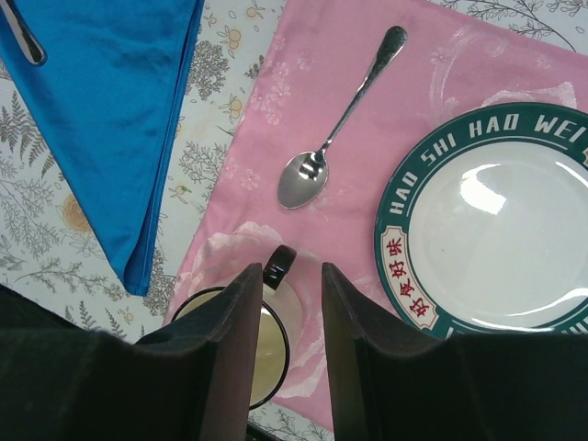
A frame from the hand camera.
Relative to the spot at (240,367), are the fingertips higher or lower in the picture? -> In the picture, the fingertips appear higher than the spot at (240,367).
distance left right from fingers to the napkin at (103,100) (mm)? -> Just about 182 millimeters to the left.
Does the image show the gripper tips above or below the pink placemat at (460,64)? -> The gripper tips appear below the pink placemat at (460,64) in the image.
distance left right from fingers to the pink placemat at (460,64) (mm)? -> Just about 130 millimeters to the right.
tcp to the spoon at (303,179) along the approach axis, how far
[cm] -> About 13.9 centimeters, forward only.
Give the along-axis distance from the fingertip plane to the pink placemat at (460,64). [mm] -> That'd be 193 millimeters.
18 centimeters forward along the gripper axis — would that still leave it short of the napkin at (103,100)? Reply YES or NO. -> YES.
